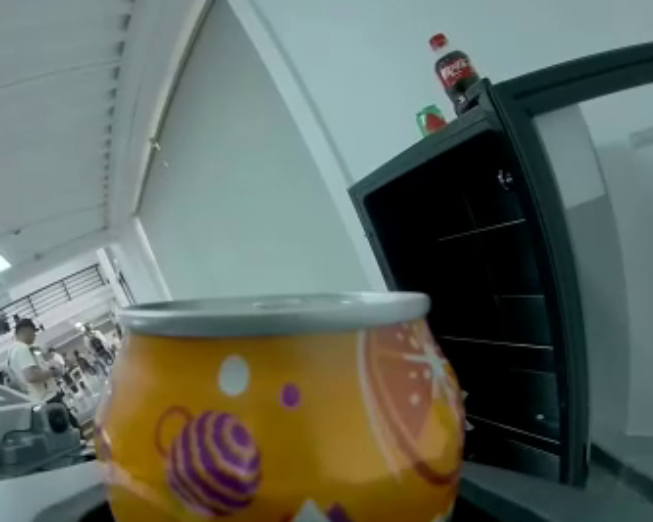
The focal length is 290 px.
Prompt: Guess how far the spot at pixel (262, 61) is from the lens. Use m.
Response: 1.160

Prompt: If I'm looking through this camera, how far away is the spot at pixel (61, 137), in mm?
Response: 1959

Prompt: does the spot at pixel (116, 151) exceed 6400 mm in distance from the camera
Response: No

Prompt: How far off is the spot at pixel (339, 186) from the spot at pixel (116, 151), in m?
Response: 2.811

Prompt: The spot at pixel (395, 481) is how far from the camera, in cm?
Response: 5.8

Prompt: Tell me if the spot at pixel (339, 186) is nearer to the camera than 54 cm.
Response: No

